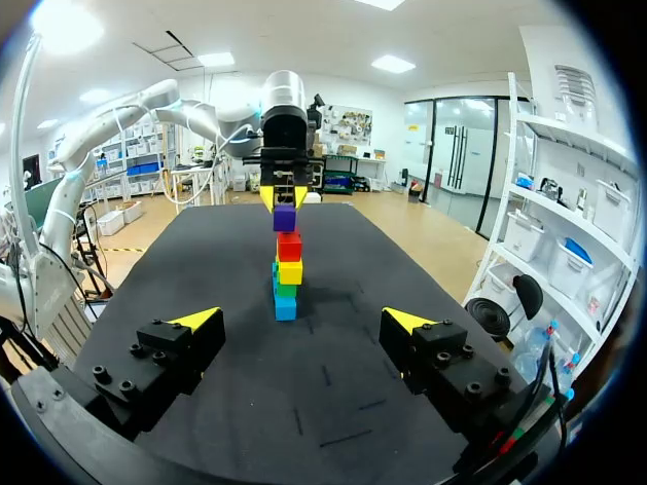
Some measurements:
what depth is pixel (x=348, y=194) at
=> Its depth is about 4.23m.
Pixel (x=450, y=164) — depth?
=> About 3.48m from the camera.
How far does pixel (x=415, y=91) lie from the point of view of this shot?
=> It's 3.85m away.
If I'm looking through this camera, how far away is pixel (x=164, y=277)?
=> Pixel (x=164, y=277) sits about 0.35m away.
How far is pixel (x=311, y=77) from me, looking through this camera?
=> 3.59m, roughly.
